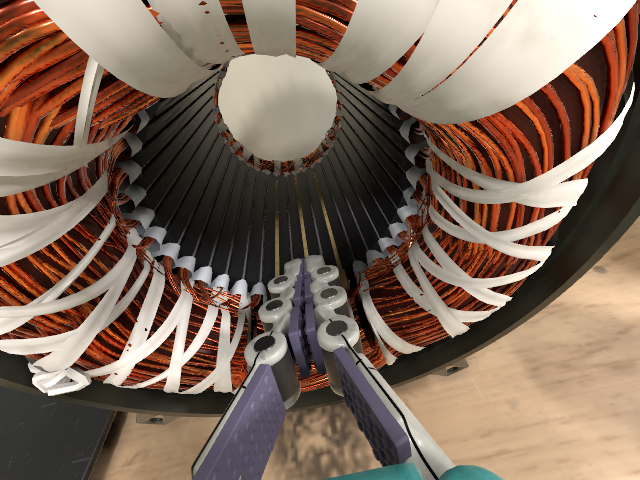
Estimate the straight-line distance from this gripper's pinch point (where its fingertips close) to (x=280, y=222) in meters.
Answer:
0.088

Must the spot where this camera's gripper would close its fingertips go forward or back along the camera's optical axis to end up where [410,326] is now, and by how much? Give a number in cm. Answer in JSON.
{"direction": "back", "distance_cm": 2.4}

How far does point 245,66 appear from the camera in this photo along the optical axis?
1.331 ft

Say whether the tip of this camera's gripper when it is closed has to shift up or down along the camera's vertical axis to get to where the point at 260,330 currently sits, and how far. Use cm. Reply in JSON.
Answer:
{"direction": "down", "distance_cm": 2.5}

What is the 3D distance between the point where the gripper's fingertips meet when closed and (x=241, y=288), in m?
0.042

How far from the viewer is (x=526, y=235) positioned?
0.081m

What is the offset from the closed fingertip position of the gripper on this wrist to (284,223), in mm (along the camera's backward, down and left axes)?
(-72, -41, 24)

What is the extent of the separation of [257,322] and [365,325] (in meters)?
0.062

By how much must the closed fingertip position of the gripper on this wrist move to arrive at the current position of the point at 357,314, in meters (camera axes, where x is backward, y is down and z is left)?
(0.005, 0.015, -0.029)

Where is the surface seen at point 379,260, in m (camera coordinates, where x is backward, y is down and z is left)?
(-0.153, 0.013, -0.036)

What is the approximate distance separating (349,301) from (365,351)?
1.15 inches

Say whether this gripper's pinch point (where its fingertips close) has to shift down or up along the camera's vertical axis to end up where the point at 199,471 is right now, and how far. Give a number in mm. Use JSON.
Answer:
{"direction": "down", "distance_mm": 24}

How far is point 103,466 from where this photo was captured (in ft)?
0.600

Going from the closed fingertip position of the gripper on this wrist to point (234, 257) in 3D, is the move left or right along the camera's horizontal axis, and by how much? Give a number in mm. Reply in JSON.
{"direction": "left", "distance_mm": 50}

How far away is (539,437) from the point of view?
0.141 metres

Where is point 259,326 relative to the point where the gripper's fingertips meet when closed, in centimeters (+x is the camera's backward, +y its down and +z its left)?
(0.5, 2.2, 2.7)

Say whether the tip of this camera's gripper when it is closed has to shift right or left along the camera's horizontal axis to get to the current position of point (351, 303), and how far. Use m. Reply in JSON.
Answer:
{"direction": "right", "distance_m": 0.026}

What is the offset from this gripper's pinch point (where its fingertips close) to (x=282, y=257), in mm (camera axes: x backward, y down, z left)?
(-39, -14, 20)

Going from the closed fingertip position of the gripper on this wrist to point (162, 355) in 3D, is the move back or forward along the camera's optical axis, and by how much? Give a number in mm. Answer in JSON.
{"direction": "back", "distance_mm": 38}
